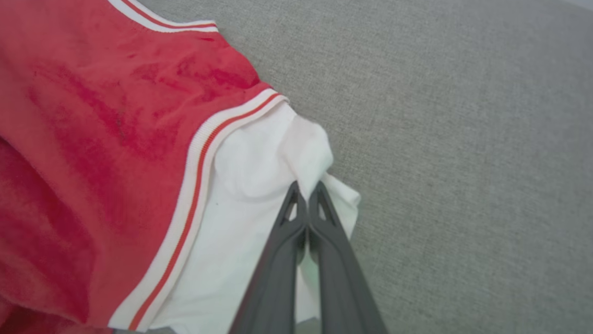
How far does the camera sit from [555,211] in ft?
0.488

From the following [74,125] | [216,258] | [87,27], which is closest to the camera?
[216,258]

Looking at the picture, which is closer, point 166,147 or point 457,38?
point 166,147

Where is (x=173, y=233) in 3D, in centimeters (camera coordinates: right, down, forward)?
(-6.7, 3.6, 13.9)

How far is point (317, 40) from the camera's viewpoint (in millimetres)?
191

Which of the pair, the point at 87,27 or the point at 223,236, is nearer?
the point at 223,236

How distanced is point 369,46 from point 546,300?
0.648ft

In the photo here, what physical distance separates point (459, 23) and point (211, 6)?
7.96 inches

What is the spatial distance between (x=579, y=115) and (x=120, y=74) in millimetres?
329

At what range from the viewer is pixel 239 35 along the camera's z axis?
192 mm

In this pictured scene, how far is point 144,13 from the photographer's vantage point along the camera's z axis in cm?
19.7

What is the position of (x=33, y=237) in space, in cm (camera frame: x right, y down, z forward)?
(-13.8, 3.7, 13.0)

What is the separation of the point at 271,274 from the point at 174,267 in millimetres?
94

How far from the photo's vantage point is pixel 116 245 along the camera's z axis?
13.6 centimetres

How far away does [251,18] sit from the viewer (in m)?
0.199

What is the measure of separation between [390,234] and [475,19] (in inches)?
7.91

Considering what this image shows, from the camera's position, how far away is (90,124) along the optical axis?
6.39 inches

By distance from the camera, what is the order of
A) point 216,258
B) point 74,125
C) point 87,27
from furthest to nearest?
point 87,27, point 74,125, point 216,258

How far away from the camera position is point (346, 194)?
121 mm

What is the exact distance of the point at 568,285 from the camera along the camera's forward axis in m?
0.135

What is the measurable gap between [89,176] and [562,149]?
1.007ft

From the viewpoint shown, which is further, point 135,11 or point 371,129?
point 135,11

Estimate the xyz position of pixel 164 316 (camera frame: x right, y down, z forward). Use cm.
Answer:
(-6.8, 7.7, 13.0)
